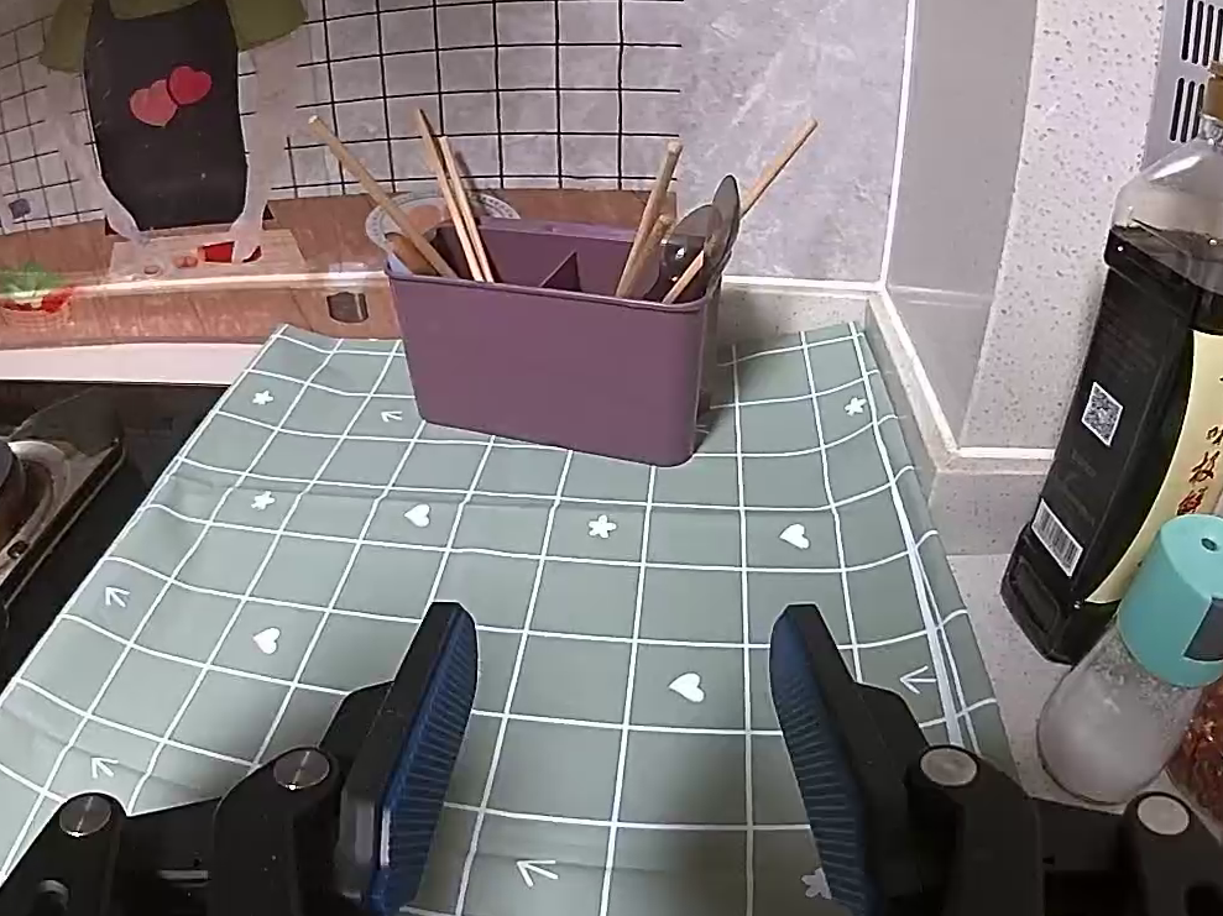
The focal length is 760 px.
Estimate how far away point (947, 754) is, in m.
0.075
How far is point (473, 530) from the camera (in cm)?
39.1
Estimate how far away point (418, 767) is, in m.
0.084
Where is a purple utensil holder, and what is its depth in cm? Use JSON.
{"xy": [534, 357], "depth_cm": 42.0}
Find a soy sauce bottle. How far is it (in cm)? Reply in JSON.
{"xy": [1207, 245], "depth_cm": 19.2}
